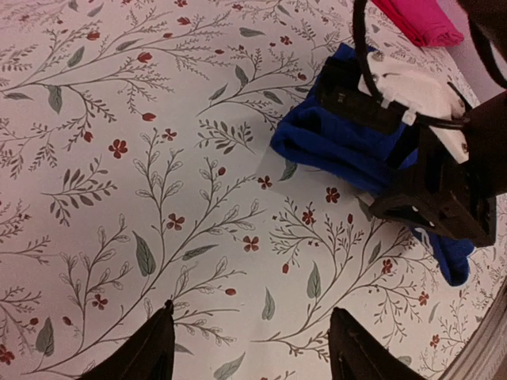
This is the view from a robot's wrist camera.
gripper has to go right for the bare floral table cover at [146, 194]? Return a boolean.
false
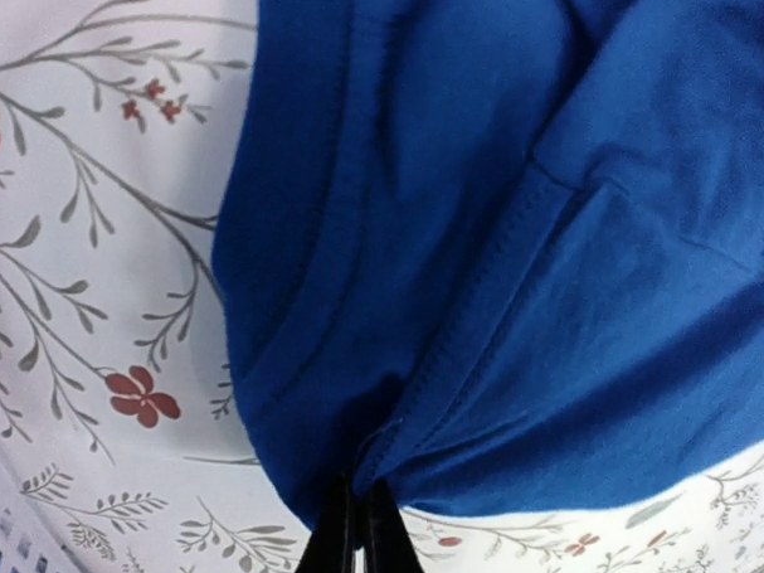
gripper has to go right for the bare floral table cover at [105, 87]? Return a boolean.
false
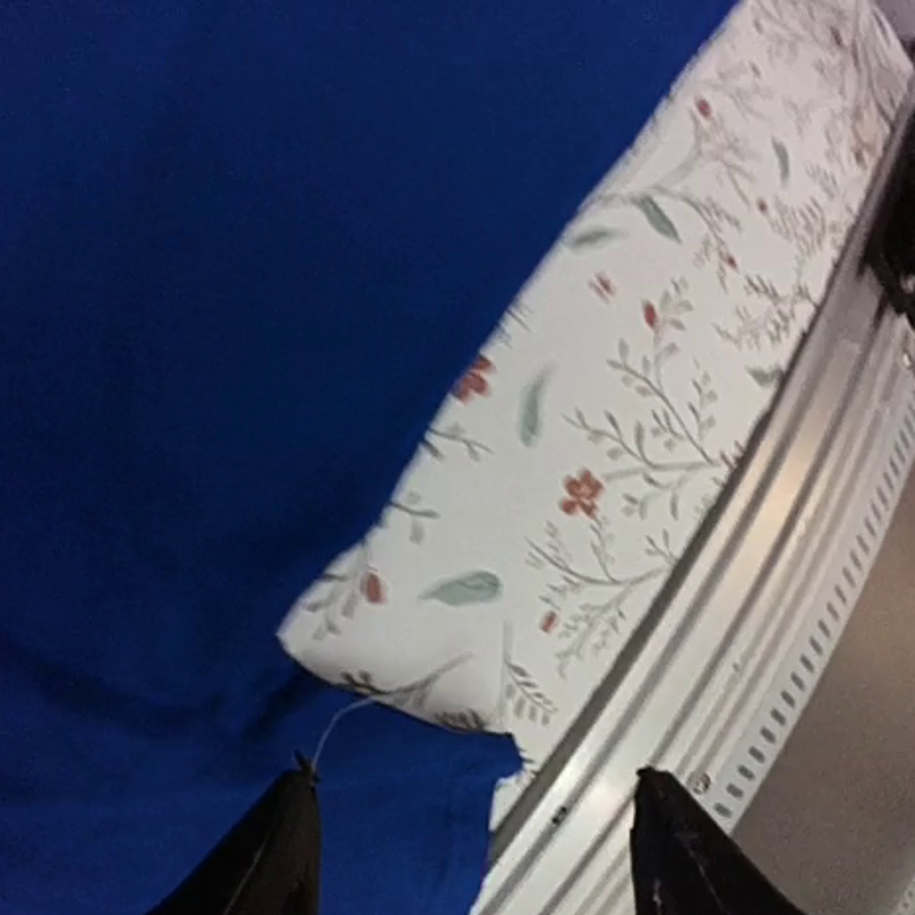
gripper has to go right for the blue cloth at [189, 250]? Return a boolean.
false
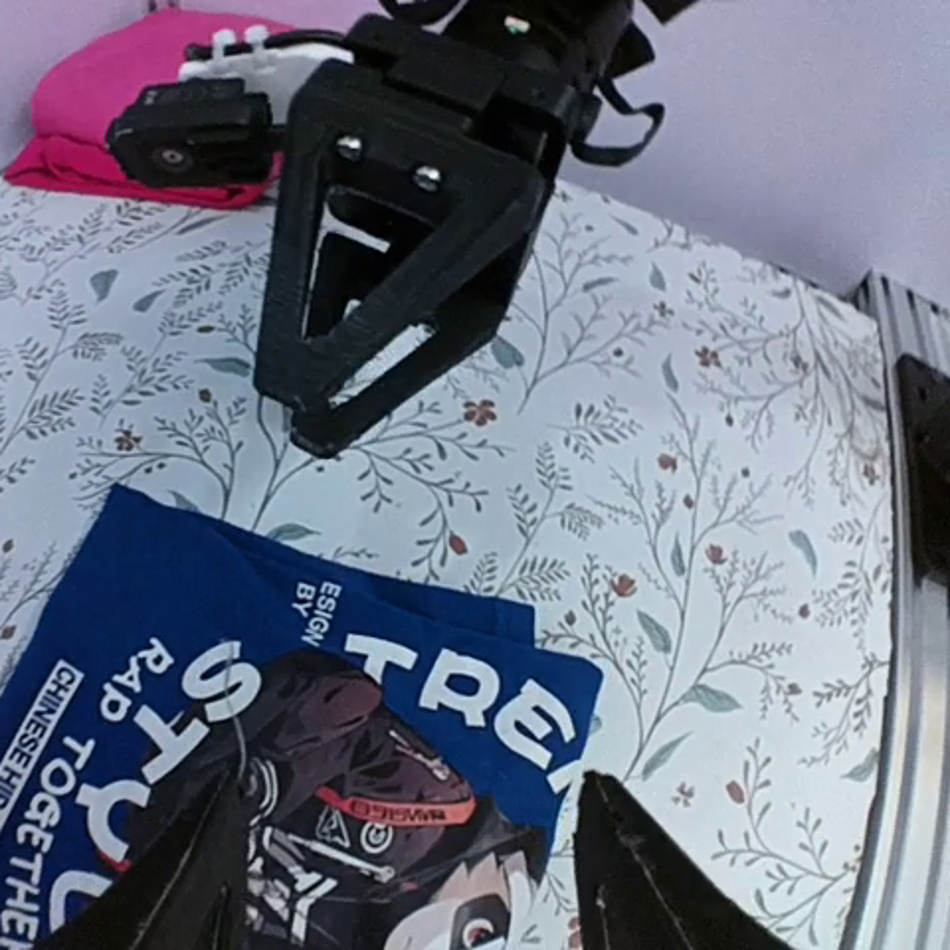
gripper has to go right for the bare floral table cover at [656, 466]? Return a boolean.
true
